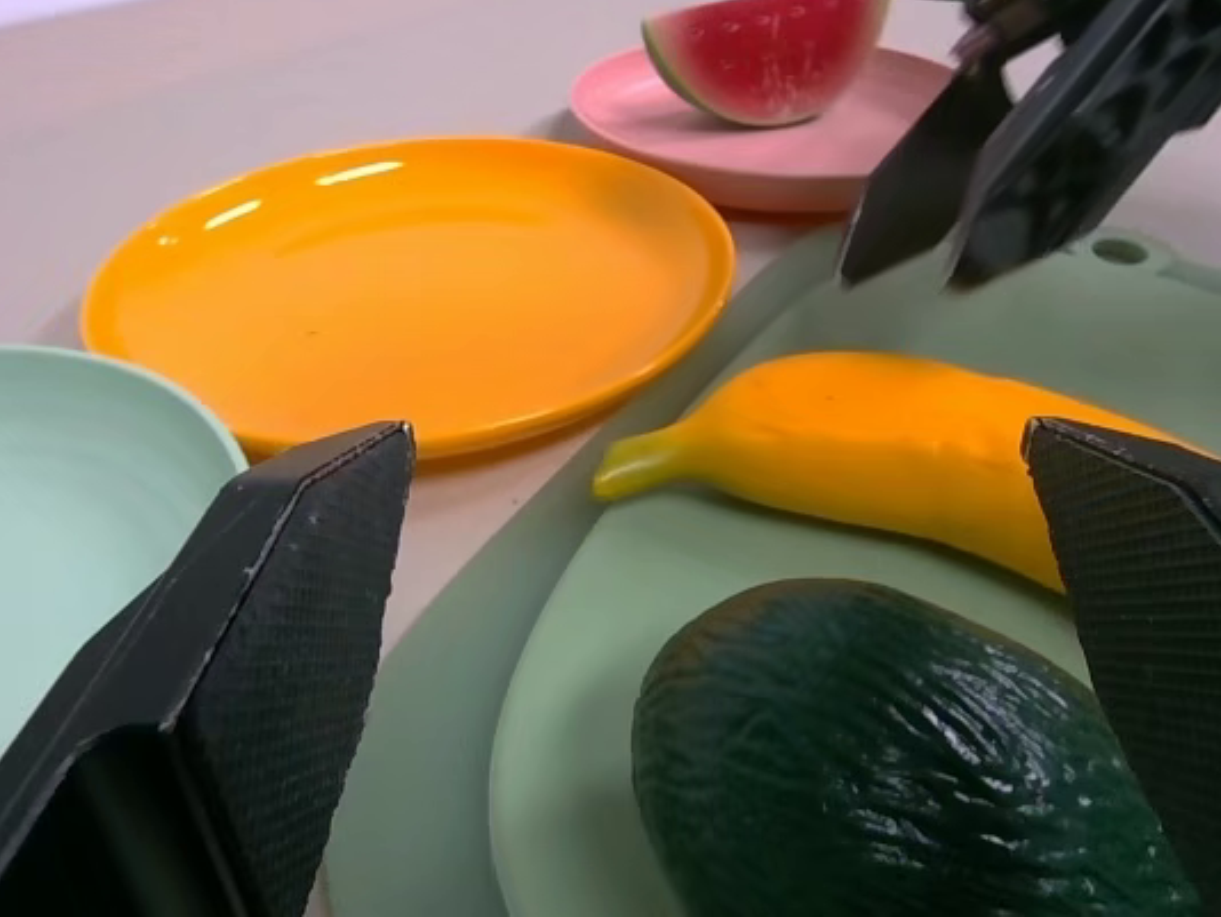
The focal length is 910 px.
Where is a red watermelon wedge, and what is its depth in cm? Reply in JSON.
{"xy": [764, 60], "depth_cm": 38.9}
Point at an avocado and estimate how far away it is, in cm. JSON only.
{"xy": [851, 751], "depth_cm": 10.3}
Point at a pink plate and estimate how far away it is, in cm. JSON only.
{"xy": [632, 99], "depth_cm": 43.9}
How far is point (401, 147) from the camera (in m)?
0.36
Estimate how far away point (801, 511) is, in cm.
19.9
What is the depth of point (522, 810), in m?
0.14
